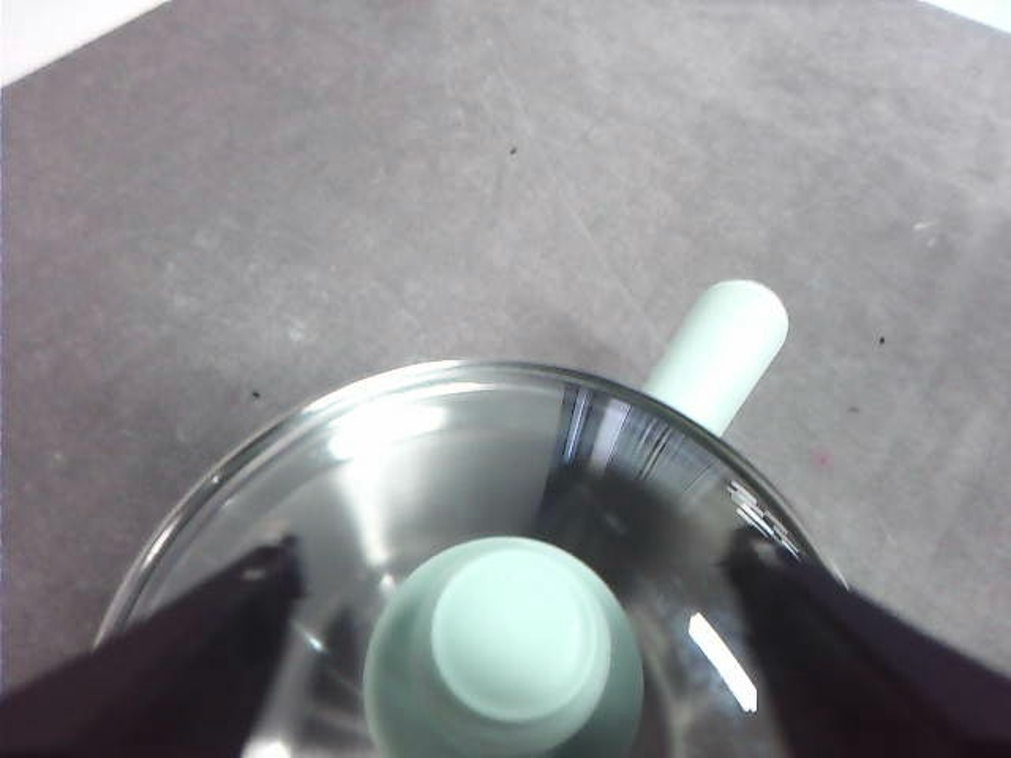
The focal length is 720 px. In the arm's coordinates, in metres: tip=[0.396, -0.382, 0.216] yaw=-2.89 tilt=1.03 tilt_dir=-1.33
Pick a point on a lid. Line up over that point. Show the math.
Lid: pixel (416, 461)
Spot straight below the gripper: (523, 552)
Error right in the picture ≈ -0.024 m
Error up in the picture ≈ 0.036 m
Picture right, in the arm's axes = (cos(yaw), sin(yaw)) = (cos(-2.89), sin(-2.89)) = (-0.969, -0.249)
Picture up, in the arm's axes = (-sin(yaw), cos(yaw)) = (0.249, -0.969)
Move = error right · picture right + error up · picture up = -0.024 · (-0.969, -0.249) + 0.036 · (0.249, -0.969) = (0.032, -0.029) m
New position = tip + move = (0.396, -0.382) + (0.032, -0.029) = (0.428, -0.411) m
Length of the move = √(0.032² + (-0.029)²) = 0.043 m
Already lined up (within 0.02 m)? 0.043 ≥ 0.02, so no
